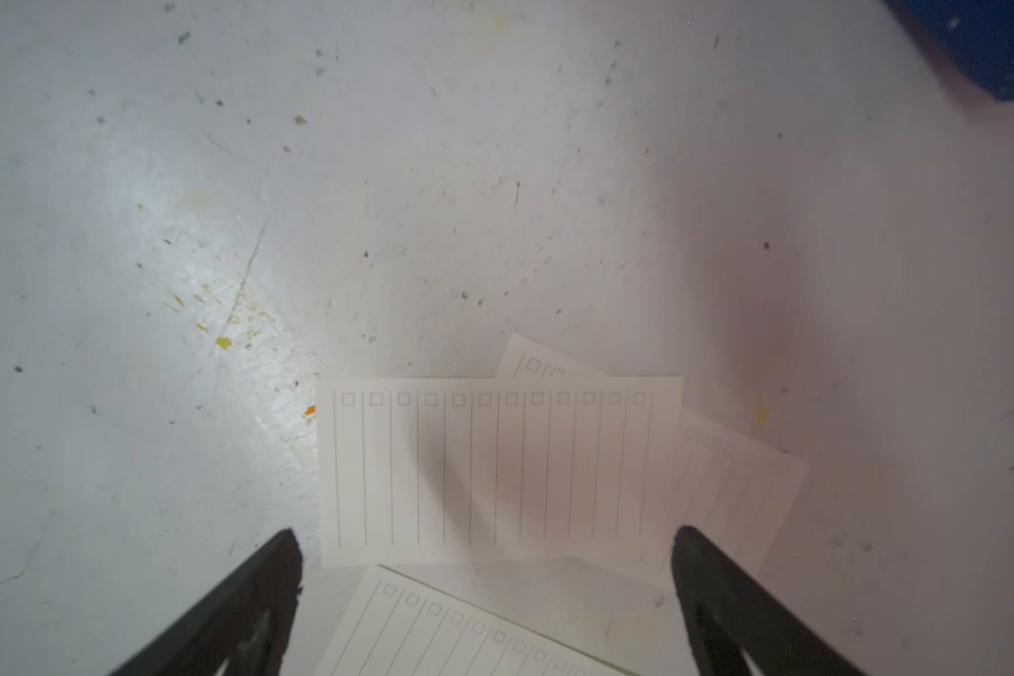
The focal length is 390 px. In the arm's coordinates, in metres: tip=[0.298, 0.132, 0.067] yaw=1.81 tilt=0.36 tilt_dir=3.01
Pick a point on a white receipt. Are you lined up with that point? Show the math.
White receipt: at (468, 468)
Going straight down, the gripper lands at: (473, 446)
Gap right in the image: about -0.001 m
Gap up in the image: about -0.008 m
Image right, in the arm's axes = (cos(yaw), sin(yaw)) = (cos(1.81), sin(1.81)) = (-0.237, 0.972)
Image up, in the arm's axes = (-sin(yaw), cos(yaw)) = (-0.972, -0.237)
Move = gap right * image right + gap up * image up = -0.001 * (-0.237, 0.972) + (-0.008) * (-0.972, -0.237) = (0.008, 0.001) m
Target = tip + move = (0.298, 0.132) + (0.008, 0.001) = (0.306, 0.133) m
Distance to move = sqrt(0.008^2 + 0.001^2) = 0.008 m
Lined up (within 0.02 m)? 0.008 < 0.02, so yes
